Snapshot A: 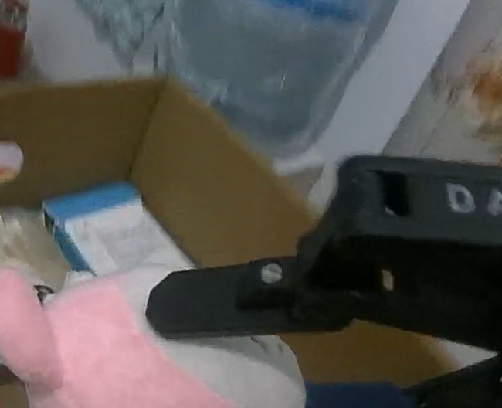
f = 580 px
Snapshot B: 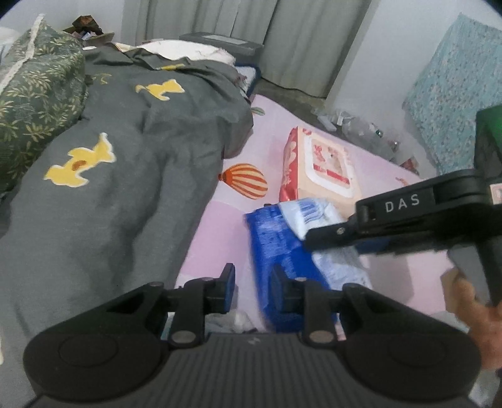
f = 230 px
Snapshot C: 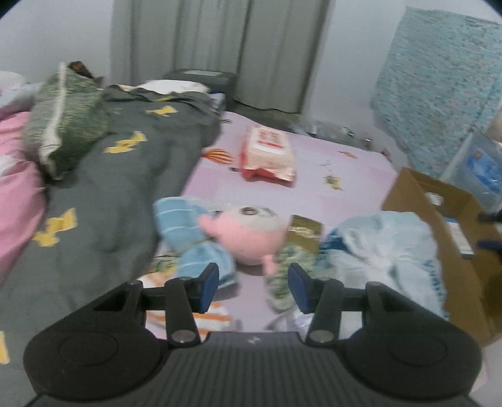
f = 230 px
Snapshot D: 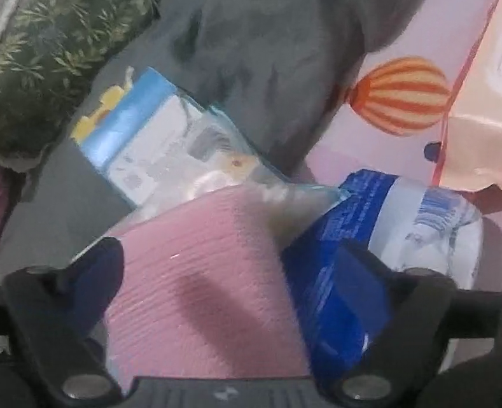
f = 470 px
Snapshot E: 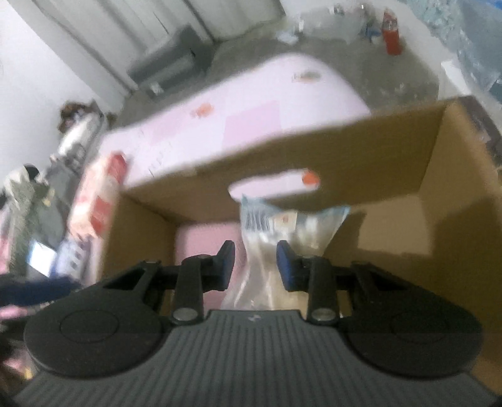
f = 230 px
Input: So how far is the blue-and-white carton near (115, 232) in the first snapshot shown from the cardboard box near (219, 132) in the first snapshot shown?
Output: Roughly 9.6 cm.
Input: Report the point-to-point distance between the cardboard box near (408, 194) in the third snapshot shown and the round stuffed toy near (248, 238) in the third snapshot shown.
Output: About 32.3 cm.
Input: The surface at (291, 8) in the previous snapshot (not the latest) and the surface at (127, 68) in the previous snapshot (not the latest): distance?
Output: 12.3 cm or so.
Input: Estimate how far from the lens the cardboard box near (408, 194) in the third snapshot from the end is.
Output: 37.6 cm, roughly.
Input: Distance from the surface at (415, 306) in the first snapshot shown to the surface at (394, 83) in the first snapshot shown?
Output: 73.9 cm
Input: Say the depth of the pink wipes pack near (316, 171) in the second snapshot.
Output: 28.8 cm, roughly.
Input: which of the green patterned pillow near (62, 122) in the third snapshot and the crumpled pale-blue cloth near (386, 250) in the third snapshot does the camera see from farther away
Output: The green patterned pillow, by depth.
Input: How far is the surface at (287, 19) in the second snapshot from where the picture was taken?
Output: 147.4 cm from the camera.
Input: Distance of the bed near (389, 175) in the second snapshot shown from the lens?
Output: Somewhere near 46.3 cm.
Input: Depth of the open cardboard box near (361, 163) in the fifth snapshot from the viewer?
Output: Maybe 13.7 cm.
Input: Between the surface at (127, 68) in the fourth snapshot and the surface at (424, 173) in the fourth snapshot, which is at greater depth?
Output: That would be the surface at (127, 68) in the fourth snapshot.
